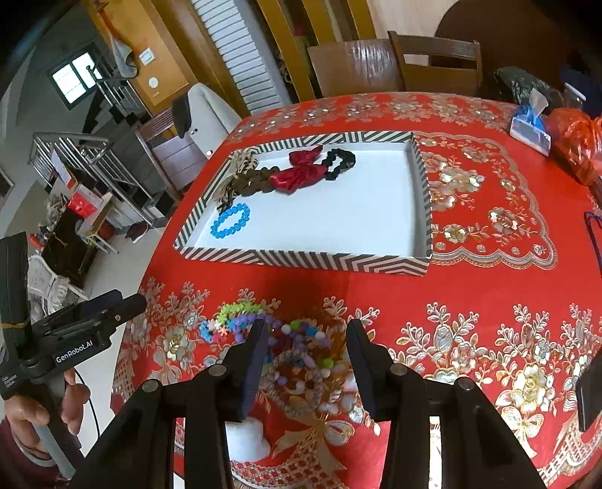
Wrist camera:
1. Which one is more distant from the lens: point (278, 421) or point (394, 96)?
Point (394, 96).
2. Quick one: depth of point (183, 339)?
25.8 centimetres.
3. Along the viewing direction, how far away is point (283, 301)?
24.7 centimetres.
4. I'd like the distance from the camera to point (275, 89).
87.7 centimetres.
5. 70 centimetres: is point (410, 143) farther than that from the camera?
No.
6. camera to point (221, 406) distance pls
6.1 centimetres.
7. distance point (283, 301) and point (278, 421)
12.6 centimetres.
